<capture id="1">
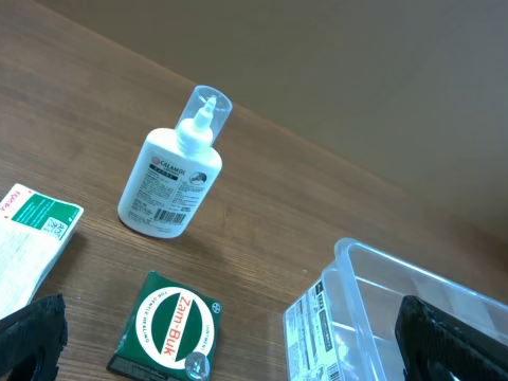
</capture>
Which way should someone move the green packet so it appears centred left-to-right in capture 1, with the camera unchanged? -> Right
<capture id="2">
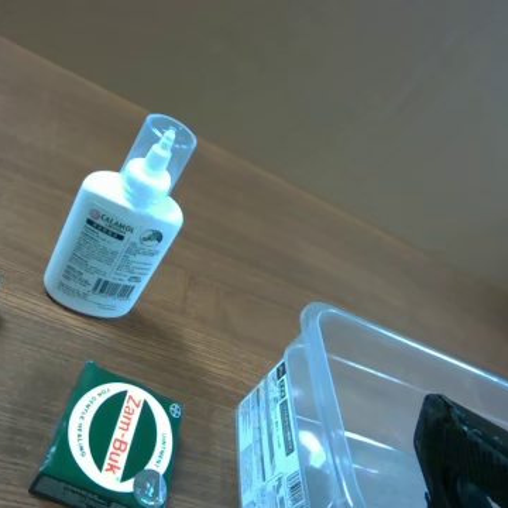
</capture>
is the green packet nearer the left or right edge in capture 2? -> Left
